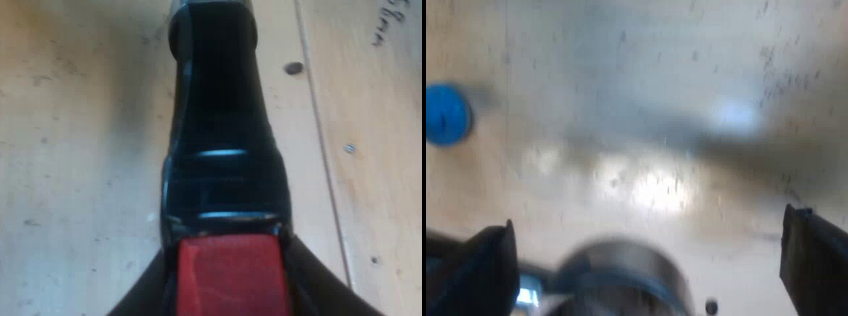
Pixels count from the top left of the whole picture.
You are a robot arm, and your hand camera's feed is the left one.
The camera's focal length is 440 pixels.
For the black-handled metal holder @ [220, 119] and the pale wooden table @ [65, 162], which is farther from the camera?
the pale wooden table
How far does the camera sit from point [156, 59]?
30.5 centimeters
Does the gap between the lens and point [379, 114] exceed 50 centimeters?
no
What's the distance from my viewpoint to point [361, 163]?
27.7 centimeters
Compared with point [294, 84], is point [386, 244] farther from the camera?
no
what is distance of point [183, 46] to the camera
12.4 centimeters
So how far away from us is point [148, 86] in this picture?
29.7 centimeters
